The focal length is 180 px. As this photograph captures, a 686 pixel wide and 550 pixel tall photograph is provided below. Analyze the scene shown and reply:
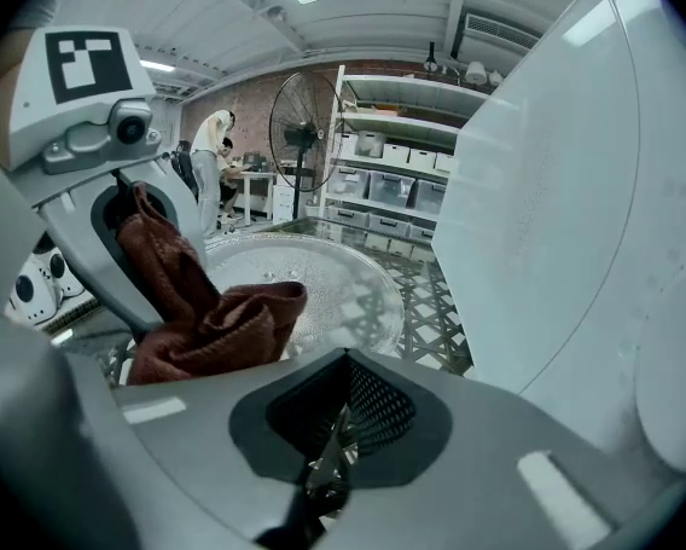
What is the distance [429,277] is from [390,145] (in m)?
1.68

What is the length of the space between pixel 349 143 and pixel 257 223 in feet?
5.90

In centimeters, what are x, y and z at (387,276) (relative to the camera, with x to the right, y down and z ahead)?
(5.6, 0.2, 23.0)

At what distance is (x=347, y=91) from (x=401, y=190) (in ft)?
4.55

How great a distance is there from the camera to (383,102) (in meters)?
1.65

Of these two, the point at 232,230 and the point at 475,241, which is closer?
the point at 475,241

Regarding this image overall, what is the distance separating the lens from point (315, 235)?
1.333 ft

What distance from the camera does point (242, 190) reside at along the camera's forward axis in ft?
8.84

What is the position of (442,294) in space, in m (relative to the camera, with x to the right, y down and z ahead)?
(0.146, 0.030, 0.248)

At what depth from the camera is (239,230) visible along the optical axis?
222.4 centimetres

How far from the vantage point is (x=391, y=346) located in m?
0.14

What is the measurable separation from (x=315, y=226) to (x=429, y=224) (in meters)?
1.61

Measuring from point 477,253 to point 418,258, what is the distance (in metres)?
0.23

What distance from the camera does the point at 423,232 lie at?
5.323 feet

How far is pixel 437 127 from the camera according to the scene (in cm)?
121.7

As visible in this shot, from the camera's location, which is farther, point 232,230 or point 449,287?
point 232,230

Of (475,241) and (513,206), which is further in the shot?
(475,241)

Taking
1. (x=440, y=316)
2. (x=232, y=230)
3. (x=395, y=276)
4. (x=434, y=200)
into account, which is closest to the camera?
(x=440, y=316)

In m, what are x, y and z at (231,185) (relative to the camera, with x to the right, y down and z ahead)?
(-1.564, -1.217, 2.142)

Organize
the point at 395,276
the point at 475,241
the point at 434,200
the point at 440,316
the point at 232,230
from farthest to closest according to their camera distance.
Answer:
the point at 232,230 → the point at 434,200 → the point at 395,276 → the point at 440,316 → the point at 475,241

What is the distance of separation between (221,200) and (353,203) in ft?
6.22

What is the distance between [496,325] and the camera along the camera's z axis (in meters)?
0.10

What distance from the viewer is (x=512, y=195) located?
0.326 ft
